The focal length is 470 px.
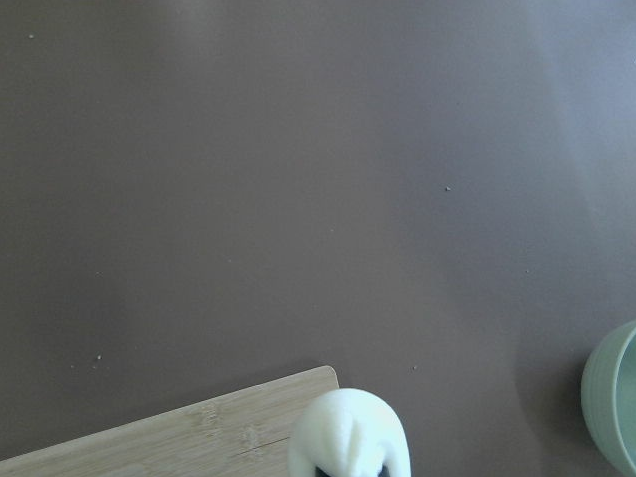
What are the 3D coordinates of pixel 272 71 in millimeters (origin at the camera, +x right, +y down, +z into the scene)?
(-34, -125, 350)

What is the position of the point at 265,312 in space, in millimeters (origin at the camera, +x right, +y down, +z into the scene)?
(-36, 50, 317)

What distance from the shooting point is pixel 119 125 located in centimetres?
30.9

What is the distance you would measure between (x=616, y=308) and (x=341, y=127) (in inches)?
11.42

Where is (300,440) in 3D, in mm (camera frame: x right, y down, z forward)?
(-5, 59, 136)

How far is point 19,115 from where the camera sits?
29.2cm

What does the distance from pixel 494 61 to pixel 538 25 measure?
0.072 meters

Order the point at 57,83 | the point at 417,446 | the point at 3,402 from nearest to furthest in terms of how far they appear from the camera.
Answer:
the point at 3,402 → the point at 57,83 → the point at 417,446

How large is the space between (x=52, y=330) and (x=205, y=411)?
10.3 centimetres

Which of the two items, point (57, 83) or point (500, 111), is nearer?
point (57, 83)

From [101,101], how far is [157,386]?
18.9 cm

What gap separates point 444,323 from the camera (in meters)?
0.356

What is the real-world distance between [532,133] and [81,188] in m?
0.366

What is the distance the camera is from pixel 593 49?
17.98 inches

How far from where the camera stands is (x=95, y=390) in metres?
0.278

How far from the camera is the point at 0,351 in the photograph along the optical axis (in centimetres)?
26.7

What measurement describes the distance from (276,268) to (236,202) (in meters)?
0.054

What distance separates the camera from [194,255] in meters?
0.309

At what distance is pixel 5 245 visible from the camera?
0.278 meters

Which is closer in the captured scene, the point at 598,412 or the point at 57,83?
the point at 57,83

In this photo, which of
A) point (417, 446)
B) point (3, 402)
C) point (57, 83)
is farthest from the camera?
point (417, 446)

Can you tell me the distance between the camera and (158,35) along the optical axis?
328 mm
